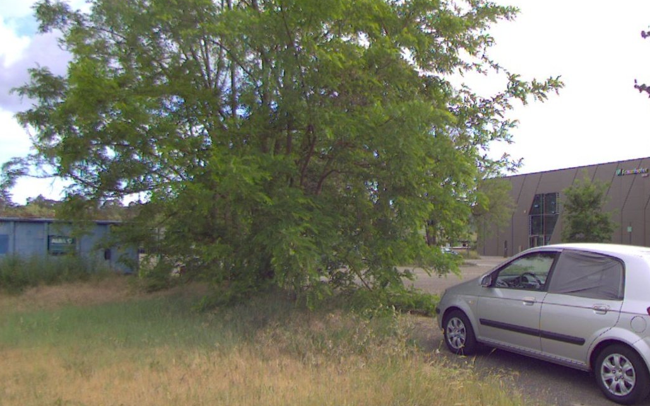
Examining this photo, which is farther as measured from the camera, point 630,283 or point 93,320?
point 93,320

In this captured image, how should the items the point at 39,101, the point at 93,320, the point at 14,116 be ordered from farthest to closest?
1. the point at 39,101
2. the point at 14,116
3. the point at 93,320

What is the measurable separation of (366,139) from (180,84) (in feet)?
11.9

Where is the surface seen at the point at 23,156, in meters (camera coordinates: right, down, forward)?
(-5.77, -0.84, 12.69)

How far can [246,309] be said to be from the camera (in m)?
9.27

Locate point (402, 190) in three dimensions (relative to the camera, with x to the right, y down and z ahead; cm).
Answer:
(115, -17, 896)

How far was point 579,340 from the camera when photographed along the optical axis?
20.1 feet

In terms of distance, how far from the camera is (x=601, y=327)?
5.87m

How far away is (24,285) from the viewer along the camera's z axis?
41.7 feet

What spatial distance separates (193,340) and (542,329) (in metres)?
4.36

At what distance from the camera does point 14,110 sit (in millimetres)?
12984

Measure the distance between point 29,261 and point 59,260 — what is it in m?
0.64

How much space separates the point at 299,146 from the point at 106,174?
193 inches

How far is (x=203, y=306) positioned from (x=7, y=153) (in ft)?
17.9

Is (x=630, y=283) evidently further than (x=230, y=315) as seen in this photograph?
No

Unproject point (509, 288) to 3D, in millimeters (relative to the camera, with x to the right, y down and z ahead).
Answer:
(2162, 958, 7046)

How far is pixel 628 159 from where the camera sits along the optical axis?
200 feet

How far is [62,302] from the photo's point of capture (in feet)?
34.1

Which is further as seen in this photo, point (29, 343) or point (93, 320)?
point (93, 320)

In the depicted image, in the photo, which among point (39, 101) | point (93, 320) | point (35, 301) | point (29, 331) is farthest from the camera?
point (39, 101)

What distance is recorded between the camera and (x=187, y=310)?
388 inches

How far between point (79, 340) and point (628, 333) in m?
6.59

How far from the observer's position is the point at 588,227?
49.5 metres
